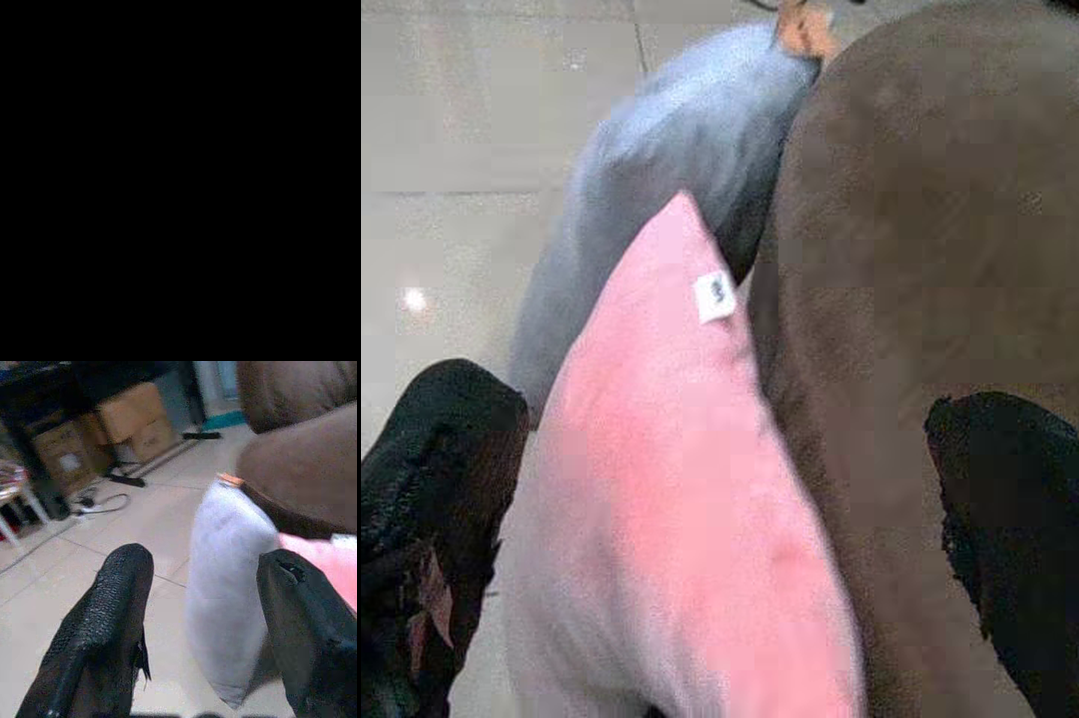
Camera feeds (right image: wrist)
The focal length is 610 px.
**Question:** Looking at this photo, would you say the spot at <994, 373> is nearer to the camera than the spot at <814, 188>?
**Answer:** Yes.

**Question:** Of the spot at <898, 187> and the pink pillow at <666, 492>, is the latter farther from the camera?
**Answer:** No.

**Question:** the depth at the spot at <916, 301>? Use millimeters. A rough figure will do.
**Answer:** Around 251mm.

**Question:** Distance, the spot at <916, 301> to the pink pillow at <666, 492>? Use millimeters. A rough figure will do.
**Answer:** Around 126mm.

**Question:** Does the camera see the spot at <1051, 541> from a shorter distance than the spot at <935, 407>?
**Answer:** Yes.

**Question:** In this picture, how far from the camera is the spot at <373, 471>? Use millimeters. A rough figure will do.
**Answer:** Around 66mm.

**Question:** What's the length of the vector from the spot at <1051, 541> to the spot at <898, 187>? Use millimeters. A rough figure will do.
**Answer:** Around 245mm.

